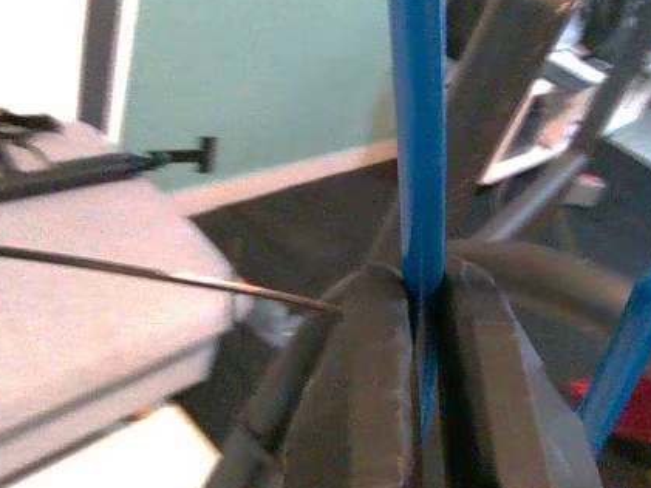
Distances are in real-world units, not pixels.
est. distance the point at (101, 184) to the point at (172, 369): 12.5 inches
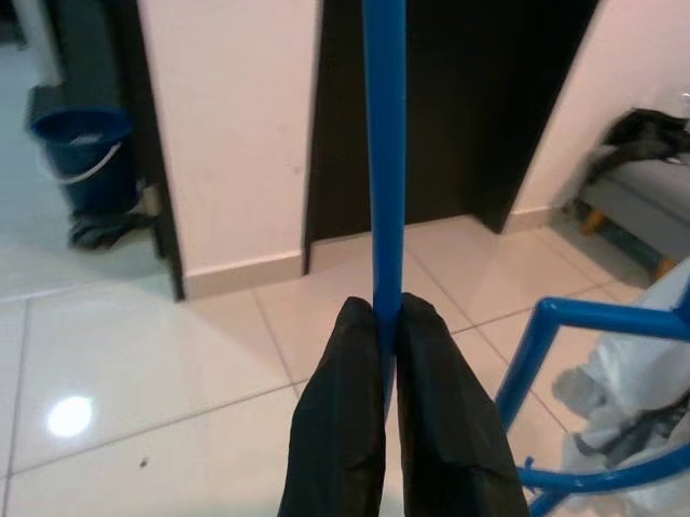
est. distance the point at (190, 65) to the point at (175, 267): 19.5 inches
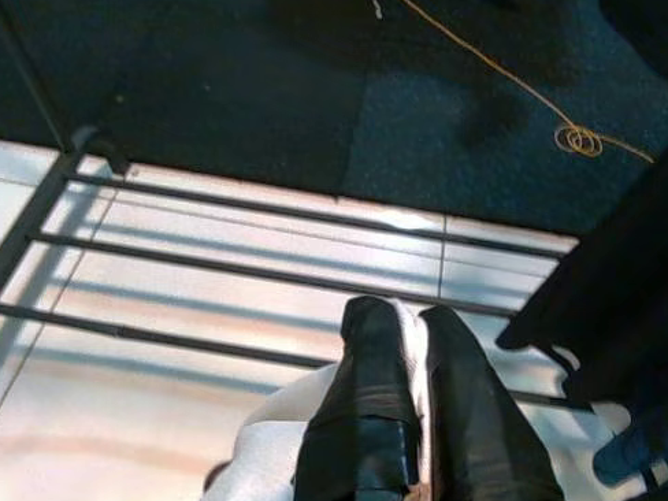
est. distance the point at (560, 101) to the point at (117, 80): 33.7 inches
